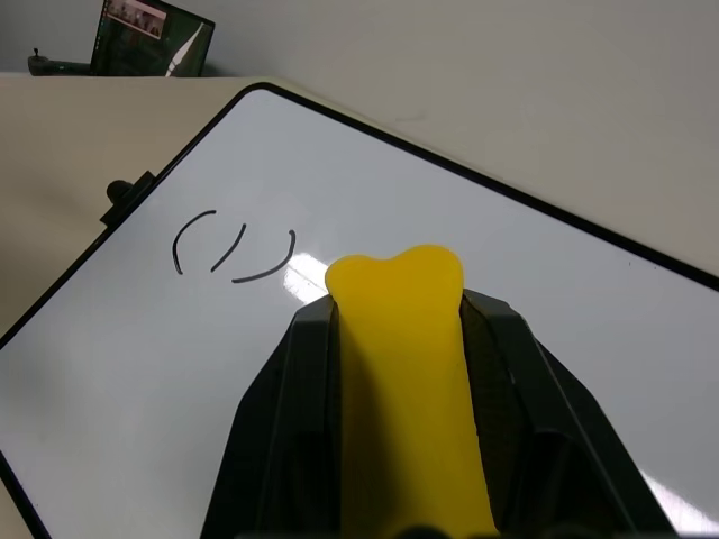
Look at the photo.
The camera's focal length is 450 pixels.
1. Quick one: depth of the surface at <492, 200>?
About 16.6 cm from the camera.
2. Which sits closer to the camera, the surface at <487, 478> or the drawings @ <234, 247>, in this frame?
The surface at <487, 478> is closer.
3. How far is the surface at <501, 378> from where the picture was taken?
Looks like 7.0 cm.
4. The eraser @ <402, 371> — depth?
Approximately 8.9 cm.
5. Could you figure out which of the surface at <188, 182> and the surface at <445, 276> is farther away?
The surface at <188, 182>, by depth.
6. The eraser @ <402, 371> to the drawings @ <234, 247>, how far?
I'd say 12.2 cm.
